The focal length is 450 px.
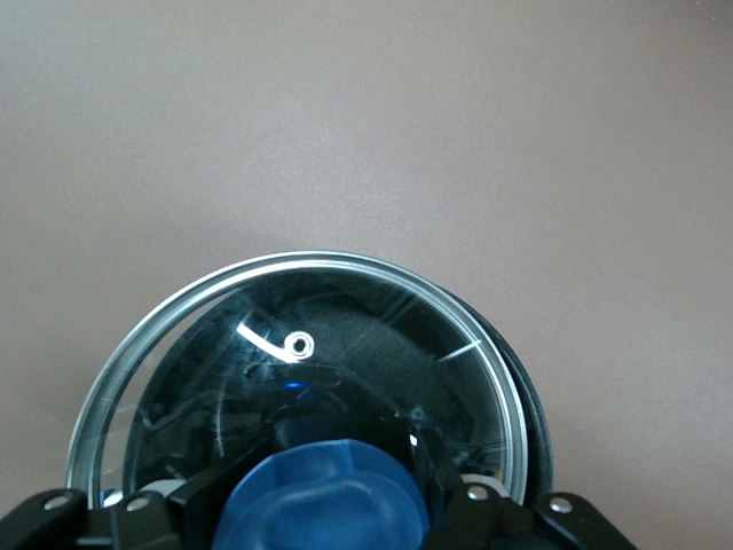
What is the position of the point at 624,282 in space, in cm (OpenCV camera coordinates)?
(15.2, 0.1, 26.4)

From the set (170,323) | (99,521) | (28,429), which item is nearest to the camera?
(99,521)

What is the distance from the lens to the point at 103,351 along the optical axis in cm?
25.5

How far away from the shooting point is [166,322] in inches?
6.56

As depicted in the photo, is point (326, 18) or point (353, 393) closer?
point (353, 393)

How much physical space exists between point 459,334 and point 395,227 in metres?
0.105

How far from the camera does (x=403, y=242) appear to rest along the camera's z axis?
262mm

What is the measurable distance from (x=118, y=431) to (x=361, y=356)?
0.313 ft

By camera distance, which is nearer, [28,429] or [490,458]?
[490,458]

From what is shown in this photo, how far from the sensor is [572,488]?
0.258m

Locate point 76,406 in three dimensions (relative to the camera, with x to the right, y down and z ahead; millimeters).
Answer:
(-169, 73, 253)

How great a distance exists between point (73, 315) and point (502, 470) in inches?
9.61

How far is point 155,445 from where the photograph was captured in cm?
16.7

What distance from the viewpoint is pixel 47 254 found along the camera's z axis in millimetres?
256

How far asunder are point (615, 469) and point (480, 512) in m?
0.205

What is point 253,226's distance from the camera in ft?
0.853

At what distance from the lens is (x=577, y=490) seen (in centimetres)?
25.9

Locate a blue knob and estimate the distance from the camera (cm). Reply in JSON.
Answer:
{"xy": [326, 500], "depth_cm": 11.9}

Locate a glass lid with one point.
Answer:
(367, 332)
